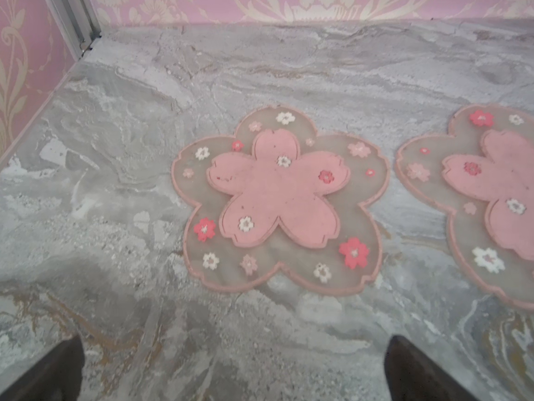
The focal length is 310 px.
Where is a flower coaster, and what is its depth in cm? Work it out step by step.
Pixel: (278, 199)
Endpoints: (181, 196), (370, 203)
Apparent size = √((370 − 181)² + (203 − 196)²) = 189 px
Physical size ≈ 12.7 cm
Depth = focal length × physical size / apparent size = 310 × 12.7 / 189 = 20.8 cm
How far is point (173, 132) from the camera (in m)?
0.264
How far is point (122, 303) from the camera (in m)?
0.178
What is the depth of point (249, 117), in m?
0.265
